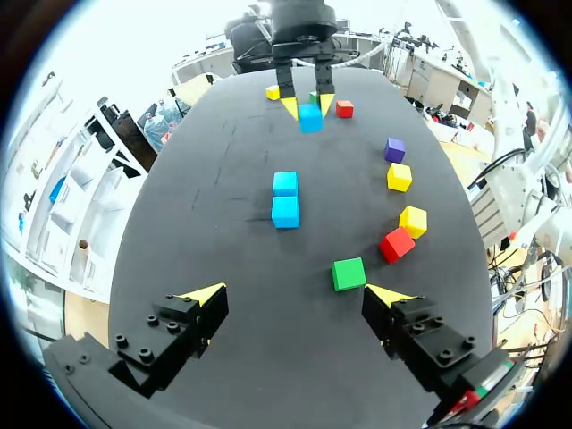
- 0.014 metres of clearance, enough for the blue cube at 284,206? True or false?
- false
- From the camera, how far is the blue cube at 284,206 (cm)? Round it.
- Estimated at 23 centimetres.
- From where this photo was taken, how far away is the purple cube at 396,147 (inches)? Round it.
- The depth is 10 inches.
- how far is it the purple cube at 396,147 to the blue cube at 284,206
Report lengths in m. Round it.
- My estimate is 0.21 metres.
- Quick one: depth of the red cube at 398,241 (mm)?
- The camera is 194 millimetres from the red cube at 398,241.
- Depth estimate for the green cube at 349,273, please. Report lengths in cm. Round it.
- About 19 centimetres from the camera.
